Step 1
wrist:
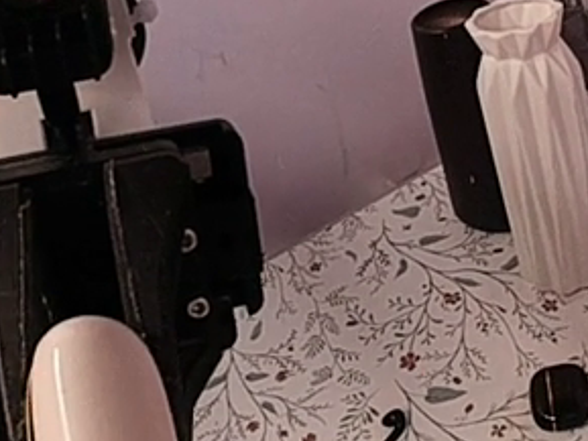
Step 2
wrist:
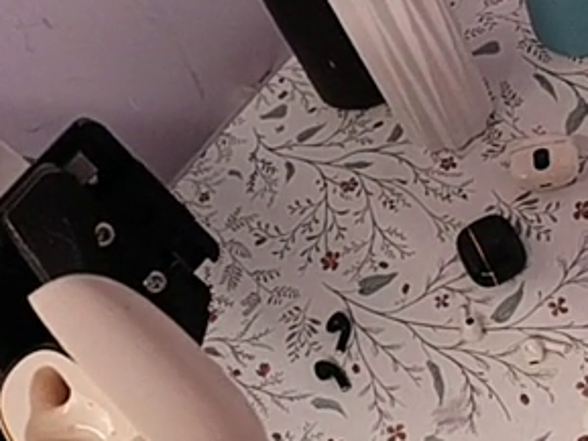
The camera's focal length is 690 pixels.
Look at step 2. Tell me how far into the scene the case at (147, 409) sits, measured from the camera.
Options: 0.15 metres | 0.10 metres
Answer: 0.10 metres
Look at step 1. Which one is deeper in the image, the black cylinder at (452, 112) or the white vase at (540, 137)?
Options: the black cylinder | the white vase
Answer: the black cylinder
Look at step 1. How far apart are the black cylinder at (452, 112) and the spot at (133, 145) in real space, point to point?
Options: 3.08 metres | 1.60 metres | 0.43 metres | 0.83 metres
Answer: 0.43 metres
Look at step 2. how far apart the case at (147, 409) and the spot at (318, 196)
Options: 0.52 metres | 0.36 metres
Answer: 0.52 metres
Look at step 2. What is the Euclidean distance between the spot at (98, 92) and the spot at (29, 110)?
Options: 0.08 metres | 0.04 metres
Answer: 0.08 metres
